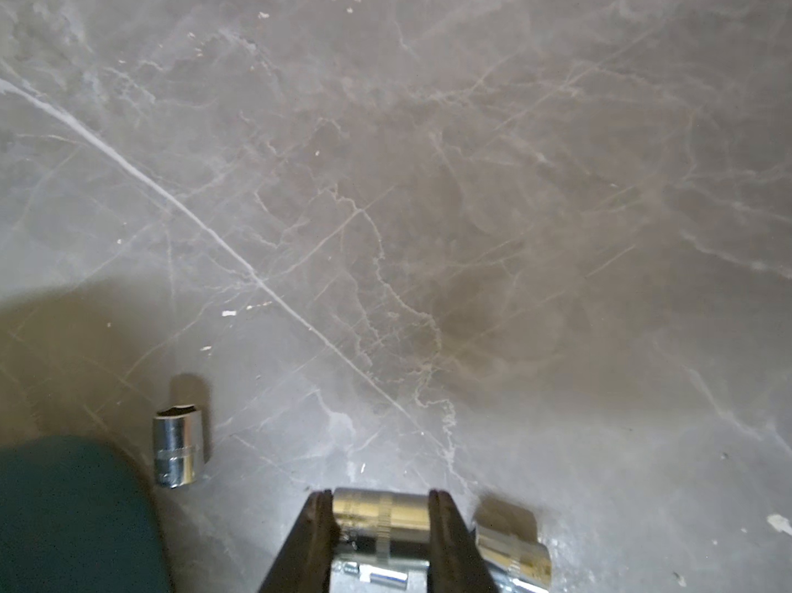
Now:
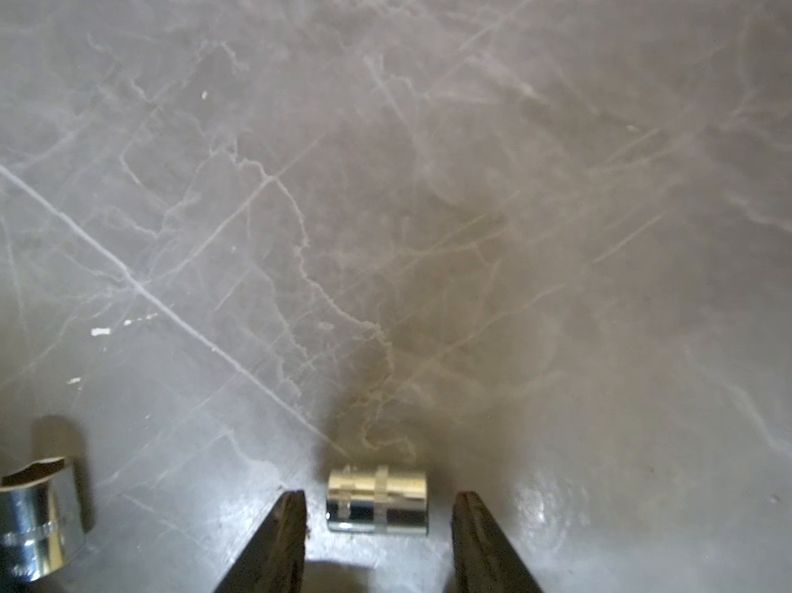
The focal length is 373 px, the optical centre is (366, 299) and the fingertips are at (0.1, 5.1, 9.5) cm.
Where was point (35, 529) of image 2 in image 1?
[177, 449]
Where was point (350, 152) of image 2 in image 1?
[416, 195]
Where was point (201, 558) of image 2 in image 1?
[289, 487]
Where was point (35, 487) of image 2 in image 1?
[178, 419]
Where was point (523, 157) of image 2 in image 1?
[537, 202]
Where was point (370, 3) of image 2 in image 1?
[434, 97]
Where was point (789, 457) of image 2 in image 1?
[732, 423]
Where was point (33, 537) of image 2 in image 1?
[176, 455]
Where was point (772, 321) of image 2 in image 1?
[717, 322]
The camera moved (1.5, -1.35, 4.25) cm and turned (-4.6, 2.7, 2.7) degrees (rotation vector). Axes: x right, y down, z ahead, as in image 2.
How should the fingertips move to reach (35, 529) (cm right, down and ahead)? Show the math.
In image 1: (177, 449)
Lens distortion: small
Without the rotation = (177, 449) rotated by (4.6, -2.7, -2.7) degrees = (167, 427)
Parallax in x = 167 − 35 = 132 px
Pixels from centre = 167 − 366 = -199 px
Depth = (focal length × move right − pixels from centre × move ahead) ÷ parallax = (373 × 1.5 − (-199) × 4.25) ÷ 132 = (559.5 − (-845.75)) ÷ 132 = 1405.25 ÷ 132 = 10.6 cm
Right of the camera ≈ -9.5 cm
Down from the camera ≈ 6.1 cm
From the fingertips = (right, down, depth) − fingertips = (-9.5, 6.1, 10.6) − (0.1, 5.1, 9.5) = (-9.6, 1.0, 1.1) cm
Between the fingers? no
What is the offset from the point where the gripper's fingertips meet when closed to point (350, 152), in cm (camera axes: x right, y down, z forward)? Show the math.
In image 1: (416, 195)
Lens distortion: small
Without the rotation = (416, 195) rotated by (4.6, -2.7, -2.7) degrees = (394, 161)
Parallax in x = 394 − 350 = 44 px
Pixels from centre = 394 − 366 = 28 px
Depth = (focal length × move right − pixels from centre × move ahead) ÷ parallax = (373 × 1.5 − 28 × 4.25) ÷ 44 = (559.5 − 119) ÷ 44 = 440.5 ÷ 44 = 10.0 cm
Right of the camera ≈ -0.4 cm
Down from the camera ≈ -3.7 cm
From the fingertips = (right, down, depth) − fingertips = (-0.4, -3.7, 10.0) − (0.1, 5.1, 9.5) = (-0.5, -8.8, 0.5) cm
Between the fingers? no
